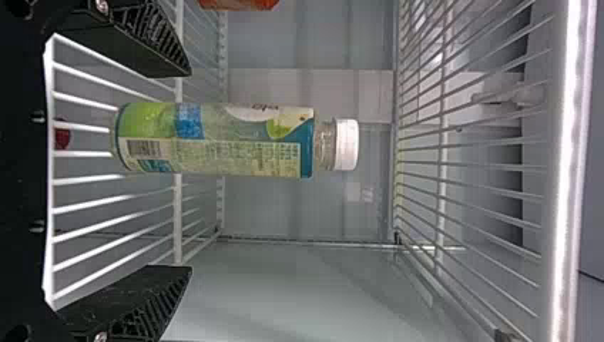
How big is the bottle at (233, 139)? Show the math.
True size ~ 17.8 cm
Endpoints: (113, 135), (358, 144)
Size in pixels = sqrt((358 - 113)**2 + (144 - 135)**2) = 245 px
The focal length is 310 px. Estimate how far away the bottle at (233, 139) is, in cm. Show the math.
Distance from the camera = focal length * true size / size in pixels = 310 * 17.8 / 245 = 22.5 cm
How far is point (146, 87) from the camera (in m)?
0.50
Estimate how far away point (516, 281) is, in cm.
34.6
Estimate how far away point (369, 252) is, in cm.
44.2
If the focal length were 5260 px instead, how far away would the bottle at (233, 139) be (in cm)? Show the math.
Distance from the camera = focal length * true size / size in pixels = 5260 * 17.8 / 245 = 382.2 cm
